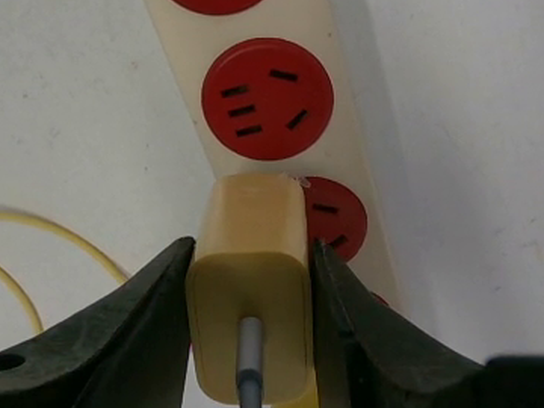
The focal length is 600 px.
Not the pixel distance, the real one: how far is the spot at 399,380 from the spot at 127,166?
=> 16.3 centimetres
How far away from the viewer does the spot at 2,106 sit?
=> 20.0 centimetres
Find which of the spot at 443,212 and the spot at 299,100 lies farther from the camera.
=> the spot at 443,212
What's the depth of the spot at 420,346 in this frame?
=> 8.2 centimetres
